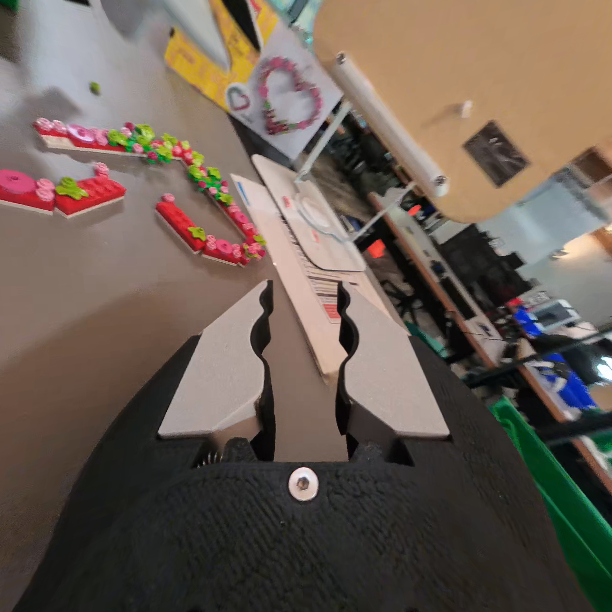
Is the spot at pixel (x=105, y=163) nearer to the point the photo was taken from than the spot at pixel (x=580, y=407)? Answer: Yes.
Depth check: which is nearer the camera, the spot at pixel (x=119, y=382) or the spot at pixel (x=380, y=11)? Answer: The spot at pixel (x=119, y=382).
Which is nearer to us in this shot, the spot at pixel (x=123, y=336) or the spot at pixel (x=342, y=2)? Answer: The spot at pixel (x=123, y=336).
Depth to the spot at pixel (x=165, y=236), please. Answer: 0.21 metres.
